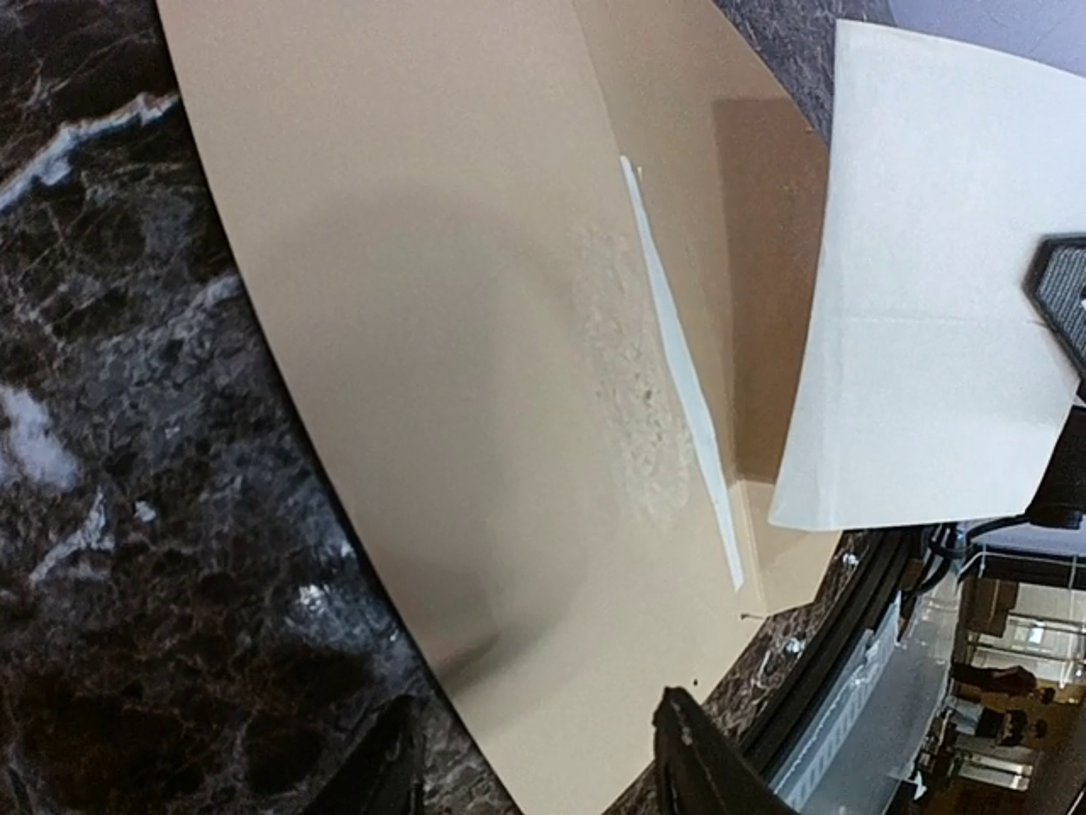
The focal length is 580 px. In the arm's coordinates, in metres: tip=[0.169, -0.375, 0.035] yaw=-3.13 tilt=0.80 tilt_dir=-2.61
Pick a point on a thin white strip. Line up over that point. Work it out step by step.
Thin white strip: pixel (688, 387)
Spot straight below the gripper: (472, 677)
Offset right in the image: about 0.067 m
Offset up in the image: about 0.055 m
Image right, in the arm's axes = (cos(yaw), sin(yaw)) = (cos(-3.13), sin(-3.13)) = (-1.000, -0.012)
Image up, in the arm's axes = (-sin(yaw), cos(yaw)) = (0.012, -1.000)
Move = offset right * image right + offset up * image up = 0.067 * (-1.000, -0.012) + 0.055 * (0.012, -1.000) = (-0.066, -0.056) m
Target = tip + move = (0.169, -0.375) + (-0.066, -0.056) = (0.103, -0.431) m
Length of the move = sqrt((-0.066)^2 + (-0.056)^2) = 0.087 m
Already lined up (within 0.02 m)? 0.087 >= 0.02, so no
